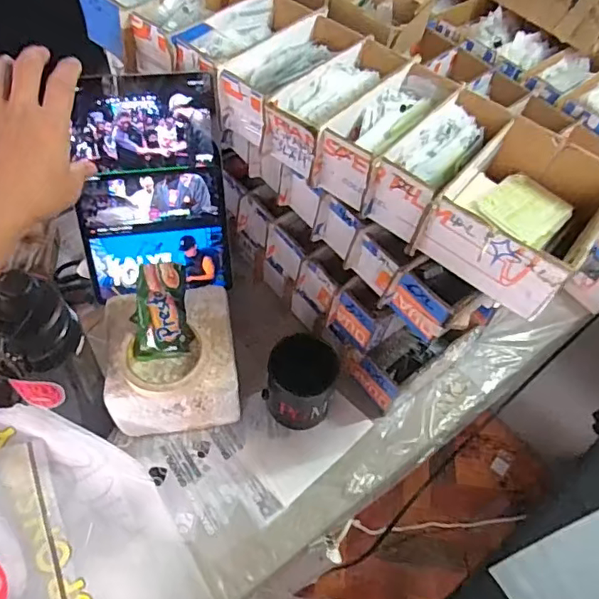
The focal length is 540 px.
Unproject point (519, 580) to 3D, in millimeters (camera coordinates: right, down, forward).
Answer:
(191, 244, 469)

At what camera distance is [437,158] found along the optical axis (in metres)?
0.524

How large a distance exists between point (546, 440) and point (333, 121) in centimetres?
109.1

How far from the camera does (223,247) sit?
0.645 metres

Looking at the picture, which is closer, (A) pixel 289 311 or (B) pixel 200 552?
(B) pixel 200 552

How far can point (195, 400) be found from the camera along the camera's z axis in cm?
59.7

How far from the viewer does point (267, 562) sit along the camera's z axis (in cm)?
58.2

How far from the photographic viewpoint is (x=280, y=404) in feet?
2.069

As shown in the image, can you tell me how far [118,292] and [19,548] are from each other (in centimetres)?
28.4

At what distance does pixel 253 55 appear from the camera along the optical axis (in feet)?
1.893

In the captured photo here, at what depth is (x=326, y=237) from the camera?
63.2cm

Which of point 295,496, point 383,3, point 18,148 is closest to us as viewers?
point 18,148

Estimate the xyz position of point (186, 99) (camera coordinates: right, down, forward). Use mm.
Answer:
(-117, -208, 562)

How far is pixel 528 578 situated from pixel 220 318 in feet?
1.299

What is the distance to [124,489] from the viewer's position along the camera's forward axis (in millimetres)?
604

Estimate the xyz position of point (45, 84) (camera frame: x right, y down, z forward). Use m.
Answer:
(-0.204, -0.173, 0.436)

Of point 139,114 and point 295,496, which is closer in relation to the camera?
point 139,114

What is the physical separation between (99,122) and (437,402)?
20.43 inches

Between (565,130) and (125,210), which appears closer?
(125,210)

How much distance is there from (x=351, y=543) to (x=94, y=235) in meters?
0.996

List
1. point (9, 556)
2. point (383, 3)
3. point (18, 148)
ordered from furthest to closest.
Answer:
point (383, 3) → point (9, 556) → point (18, 148)

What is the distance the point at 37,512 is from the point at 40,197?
13.65 inches

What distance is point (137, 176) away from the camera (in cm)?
58.7
